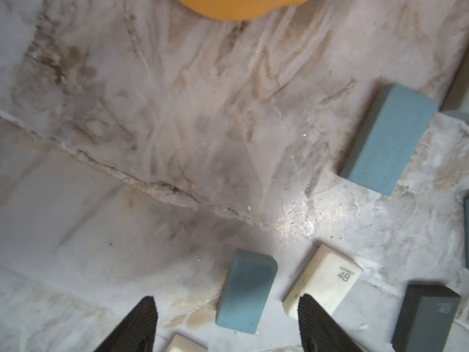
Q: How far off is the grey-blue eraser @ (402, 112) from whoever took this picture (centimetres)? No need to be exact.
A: 9 cm.
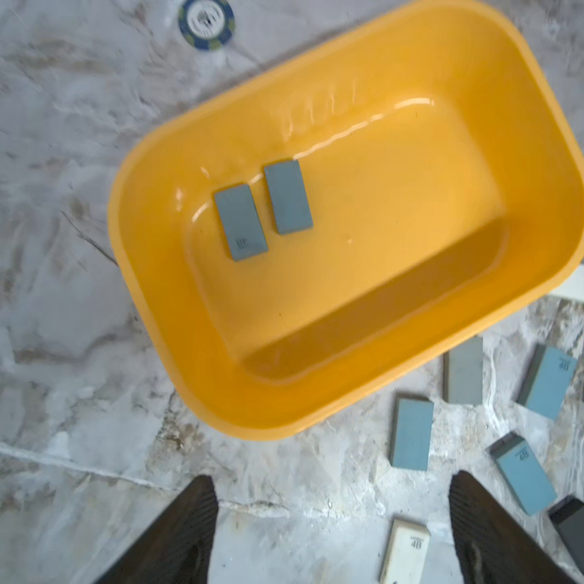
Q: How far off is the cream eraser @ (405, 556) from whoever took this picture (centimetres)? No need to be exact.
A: 22 cm.
